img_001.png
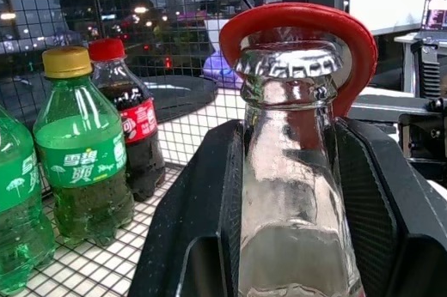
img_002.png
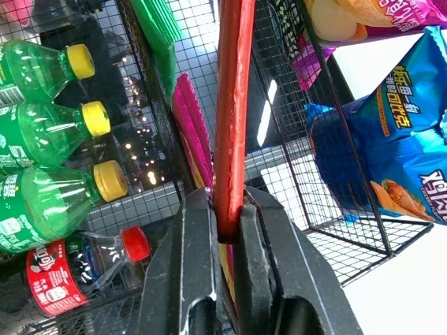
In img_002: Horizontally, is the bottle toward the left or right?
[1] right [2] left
2
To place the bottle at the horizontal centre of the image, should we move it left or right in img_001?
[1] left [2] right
2
